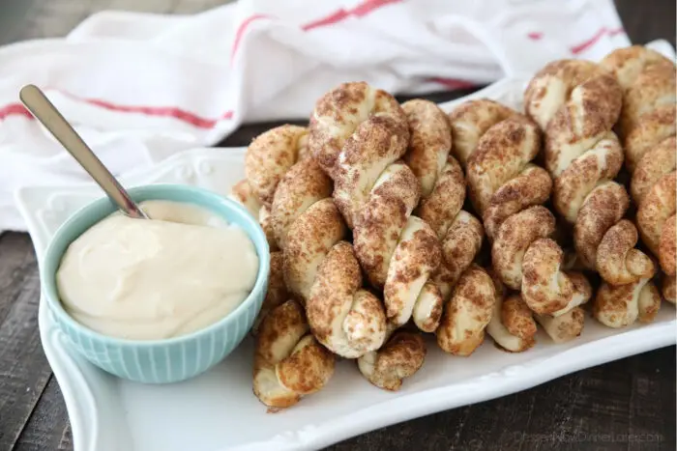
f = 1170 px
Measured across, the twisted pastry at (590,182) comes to 1.3 inches.
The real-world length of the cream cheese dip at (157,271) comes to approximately 3.5 inches.
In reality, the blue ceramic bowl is 3.7 inches wide.
